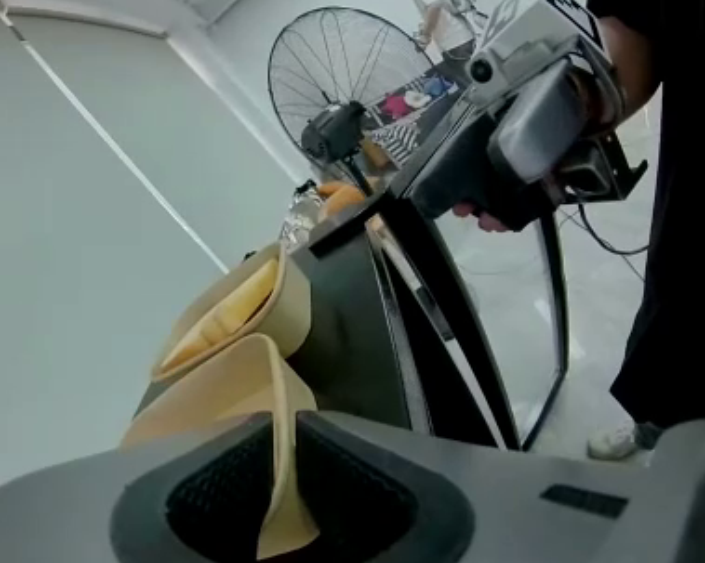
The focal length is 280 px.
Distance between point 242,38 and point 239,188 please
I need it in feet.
About 7.3 feet
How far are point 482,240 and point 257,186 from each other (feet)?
About 5.0 feet
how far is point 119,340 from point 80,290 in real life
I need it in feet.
About 0.6 feet
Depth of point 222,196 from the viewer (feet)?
About 4.5 feet
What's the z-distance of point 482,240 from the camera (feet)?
About 5.4 feet
